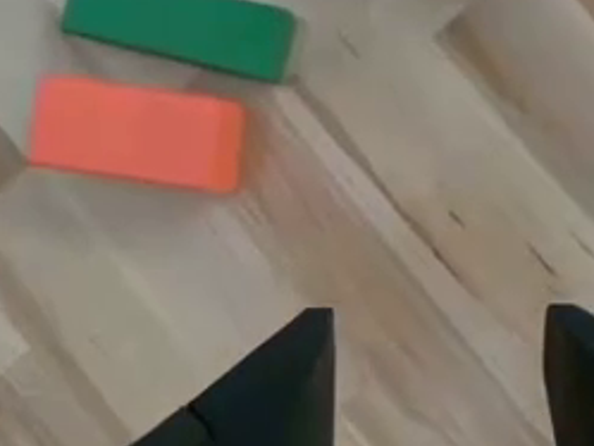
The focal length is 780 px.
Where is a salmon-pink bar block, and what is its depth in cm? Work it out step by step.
Pixel: (113, 129)
Endpoints: (33, 117), (238, 148)
Size in the image = √((238 - 33)² + (148 - 117)²) = 207 px
Actual size ≈ 6.6 cm
Distance from the camera = focal length · actual size / size in the image = 780 · 6.6 / 207 = 24.9 cm
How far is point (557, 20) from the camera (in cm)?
25.7
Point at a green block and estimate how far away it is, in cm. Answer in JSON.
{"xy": [230, 34], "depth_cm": 25.3}
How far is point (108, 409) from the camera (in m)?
0.28
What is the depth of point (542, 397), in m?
0.26
